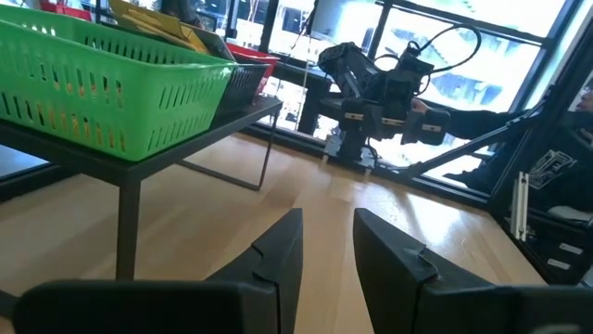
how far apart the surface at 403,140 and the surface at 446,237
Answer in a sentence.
The segment joining the surface at 403,140 and the surface at 446,237 has a length of 18.8cm.

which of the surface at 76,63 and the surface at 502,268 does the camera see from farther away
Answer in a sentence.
For the surface at 76,63 versus the surface at 502,268, the deeper object is the surface at 502,268.

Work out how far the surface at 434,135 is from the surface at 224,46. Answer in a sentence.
Measured in 3D, the distance from the surface at 434,135 to the surface at 224,46 is 40.7cm.

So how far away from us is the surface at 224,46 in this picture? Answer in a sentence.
The camera sees the surface at 224,46 at a depth of 28.0cm.

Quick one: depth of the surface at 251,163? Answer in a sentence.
The surface at 251,163 lies at roughly 59.9cm from the camera.

